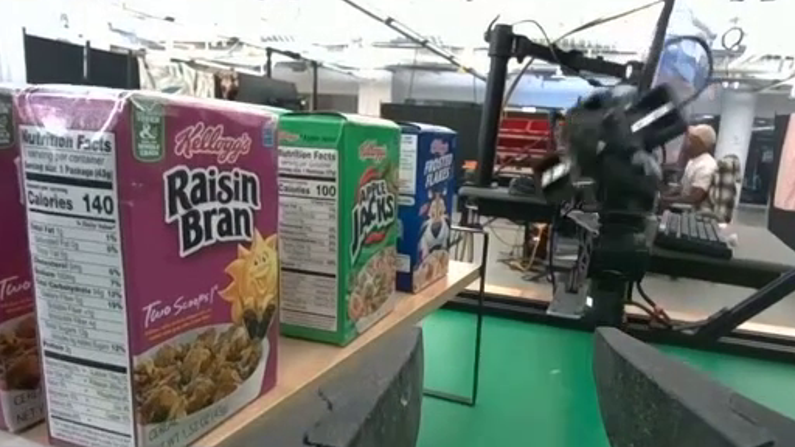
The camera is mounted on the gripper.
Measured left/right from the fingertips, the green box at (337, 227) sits 75mm to the left.
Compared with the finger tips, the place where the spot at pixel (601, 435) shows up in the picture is lower.
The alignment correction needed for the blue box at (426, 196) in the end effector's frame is 39mm to the left and 27mm down.
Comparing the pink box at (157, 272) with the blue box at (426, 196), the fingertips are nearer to the pink box.
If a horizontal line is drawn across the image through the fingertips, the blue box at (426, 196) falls above it.
